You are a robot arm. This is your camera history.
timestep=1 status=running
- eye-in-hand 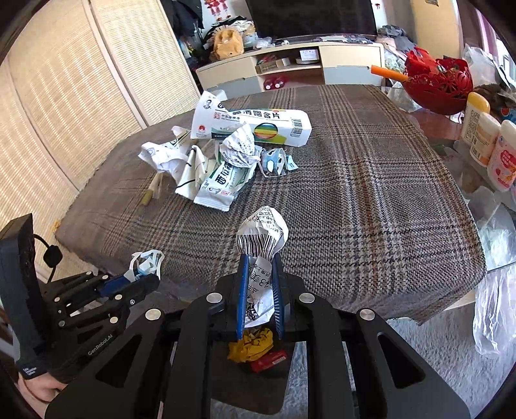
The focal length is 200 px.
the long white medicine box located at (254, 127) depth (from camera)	24.5 centimetres.
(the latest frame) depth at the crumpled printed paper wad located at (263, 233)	11.8 centimetres.
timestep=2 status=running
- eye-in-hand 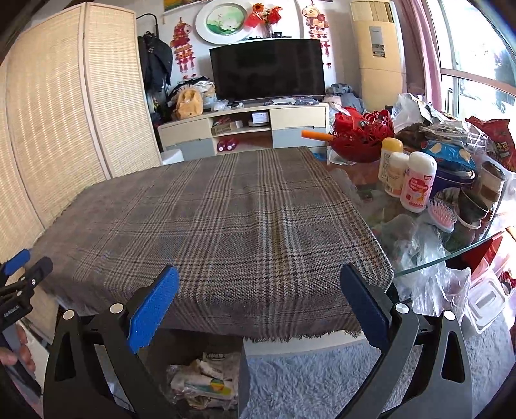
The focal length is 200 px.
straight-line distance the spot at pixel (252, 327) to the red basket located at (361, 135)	46.9 centimetres.
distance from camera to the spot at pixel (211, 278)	23.7 centimetres.
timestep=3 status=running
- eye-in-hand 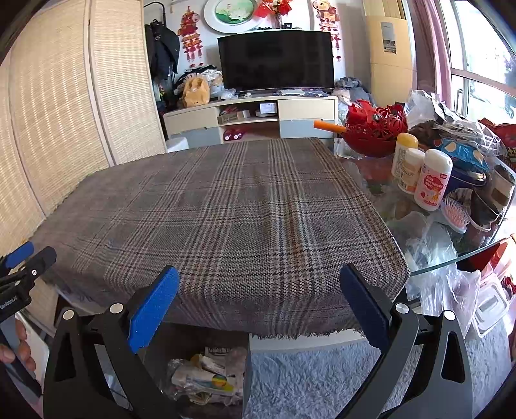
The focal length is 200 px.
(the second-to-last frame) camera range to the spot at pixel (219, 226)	32.8 centimetres.
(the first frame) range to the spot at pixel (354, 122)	29.0 centimetres.
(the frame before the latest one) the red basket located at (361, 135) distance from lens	41.2 centimetres.
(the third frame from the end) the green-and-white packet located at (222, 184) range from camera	23.0 centimetres.
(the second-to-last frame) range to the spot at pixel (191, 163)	63.4 centimetres.
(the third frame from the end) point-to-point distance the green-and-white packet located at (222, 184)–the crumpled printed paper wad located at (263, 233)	12.8 centimetres.
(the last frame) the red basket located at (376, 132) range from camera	38.3 centimetres.
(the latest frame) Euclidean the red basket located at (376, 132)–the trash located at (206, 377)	67.4 centimetres.
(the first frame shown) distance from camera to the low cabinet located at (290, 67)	122.9 centimetres.
